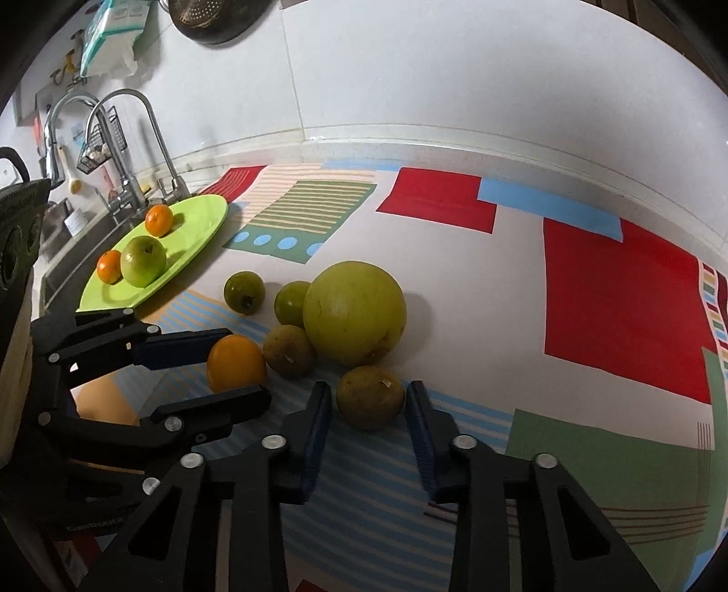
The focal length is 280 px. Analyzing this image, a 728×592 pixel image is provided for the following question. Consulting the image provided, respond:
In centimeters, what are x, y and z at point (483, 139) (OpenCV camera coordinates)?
(12.0, -18.1, 23.3)

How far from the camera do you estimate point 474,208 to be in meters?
0.229

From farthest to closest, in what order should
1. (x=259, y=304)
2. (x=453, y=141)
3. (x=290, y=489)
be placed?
(x=453, y=141)
(x=259, y=304)
(x=290, y=489)

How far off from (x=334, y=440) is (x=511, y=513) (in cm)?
8.7

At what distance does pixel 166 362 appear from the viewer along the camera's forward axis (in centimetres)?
11.8

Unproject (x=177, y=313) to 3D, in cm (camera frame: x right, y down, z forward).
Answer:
(-15.2, 0.0, 18.7)

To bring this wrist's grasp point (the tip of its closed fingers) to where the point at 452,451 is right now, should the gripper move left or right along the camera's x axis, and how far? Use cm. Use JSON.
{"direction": "right", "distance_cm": 2.4}

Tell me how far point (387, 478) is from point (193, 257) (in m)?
0.221

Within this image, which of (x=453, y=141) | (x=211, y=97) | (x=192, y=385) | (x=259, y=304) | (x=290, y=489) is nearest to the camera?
(x=290, y=489)

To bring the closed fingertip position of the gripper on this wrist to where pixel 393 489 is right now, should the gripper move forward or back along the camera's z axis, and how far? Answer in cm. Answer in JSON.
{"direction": "back", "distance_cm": 2.8}

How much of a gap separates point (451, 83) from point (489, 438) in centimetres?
30.4

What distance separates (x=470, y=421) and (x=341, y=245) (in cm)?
15.9

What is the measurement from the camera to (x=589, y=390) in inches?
4.47

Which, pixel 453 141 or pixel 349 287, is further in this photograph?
pixel 453 141

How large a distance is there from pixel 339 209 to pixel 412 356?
0.558ft

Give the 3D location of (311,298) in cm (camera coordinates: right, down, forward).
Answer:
(-2.6, -0.7, 12.6)

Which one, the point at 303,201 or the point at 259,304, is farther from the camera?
the point at 303,201

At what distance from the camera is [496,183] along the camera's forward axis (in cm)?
23.9

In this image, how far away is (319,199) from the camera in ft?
0.887

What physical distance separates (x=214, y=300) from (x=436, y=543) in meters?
0.208

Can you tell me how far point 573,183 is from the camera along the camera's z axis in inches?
7.97

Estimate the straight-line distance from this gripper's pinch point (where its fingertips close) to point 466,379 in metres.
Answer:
0.048

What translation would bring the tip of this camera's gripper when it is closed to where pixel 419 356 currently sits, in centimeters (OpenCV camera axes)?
(2.6, -1.4, 1.5)

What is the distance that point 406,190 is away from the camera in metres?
0.257

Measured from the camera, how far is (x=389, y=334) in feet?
0.395

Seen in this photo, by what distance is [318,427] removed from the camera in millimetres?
90
